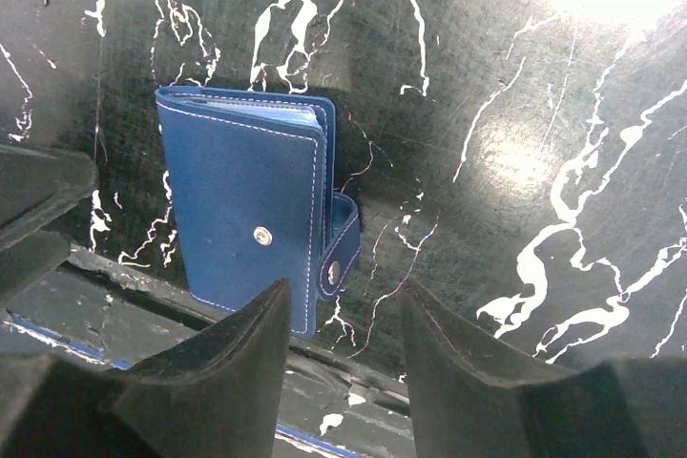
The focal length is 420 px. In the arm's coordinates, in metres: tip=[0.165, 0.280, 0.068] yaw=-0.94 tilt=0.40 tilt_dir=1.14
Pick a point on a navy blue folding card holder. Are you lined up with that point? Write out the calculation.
Navy blue folding card holder: at (269, 228)
Where the gripper would land: (367, 217)
Offset right in the picture ≈ -0.038 m
Offset up in the picture ≈ 0.006 m, ignoring height (the point only appears below the landing spot because of the viewpoint)
Picture right, in the arm's axes = (cos(yaw), sin(yaw)) = (cos(-0.94), sin(-0.94)) = (0.590, -0.808)
Picture up, in the arm's axes = (-sin(yaw), cos(yaw)) = (0.808, 0.590)
Move = offset right × picture right + offset up × picture up = -0.038 × (0.590, -0.808) + 0.006 × (0.808, 0.590) = (-0.018, 0.034) m
Target = tip + move = (0.165, 0.280) + (-0.018, 0.034) = (0.147, 0.314) m
Distance to move = √((-0.018)² + 0.034²) = 0.038 m
Lined up (within 0.02 m)? 0.038 ≥ 0.02, so no
